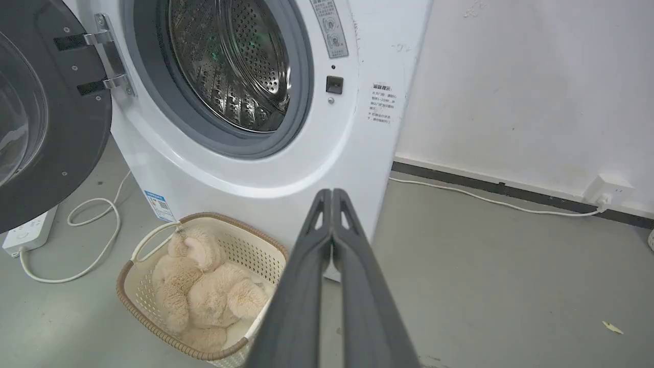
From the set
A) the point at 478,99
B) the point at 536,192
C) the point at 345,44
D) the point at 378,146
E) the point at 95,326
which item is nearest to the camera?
the point at 345,44

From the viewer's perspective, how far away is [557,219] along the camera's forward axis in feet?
2.639

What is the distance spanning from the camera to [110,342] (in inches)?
19.79

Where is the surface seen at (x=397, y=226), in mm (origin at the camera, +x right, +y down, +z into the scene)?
(222, 138, 771)

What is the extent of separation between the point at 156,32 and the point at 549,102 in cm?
96.3

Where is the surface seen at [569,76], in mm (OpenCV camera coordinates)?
(647, -278, 631)

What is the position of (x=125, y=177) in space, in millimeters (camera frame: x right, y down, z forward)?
(-721, -17, 890)

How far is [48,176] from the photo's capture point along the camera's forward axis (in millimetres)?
415

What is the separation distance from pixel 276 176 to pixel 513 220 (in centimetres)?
79.0

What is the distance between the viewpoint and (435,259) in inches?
26.95

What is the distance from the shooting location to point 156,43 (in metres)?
0.443

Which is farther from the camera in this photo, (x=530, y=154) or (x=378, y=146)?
(x=530, y=154)

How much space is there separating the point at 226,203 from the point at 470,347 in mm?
608

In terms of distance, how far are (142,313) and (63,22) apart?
0.472m

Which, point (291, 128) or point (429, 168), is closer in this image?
point (291, 128)

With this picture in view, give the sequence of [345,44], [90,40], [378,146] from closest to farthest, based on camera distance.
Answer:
[345,44] → [378,146] → [90,40]

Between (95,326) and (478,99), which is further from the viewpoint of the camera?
(478,99)

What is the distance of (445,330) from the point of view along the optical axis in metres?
0.543

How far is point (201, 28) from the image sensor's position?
1.693 feet

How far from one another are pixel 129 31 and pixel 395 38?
42.3 centimetres

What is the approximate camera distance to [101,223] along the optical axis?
2.426ft

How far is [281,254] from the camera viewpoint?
1.681 feet

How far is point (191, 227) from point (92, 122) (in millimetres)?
278
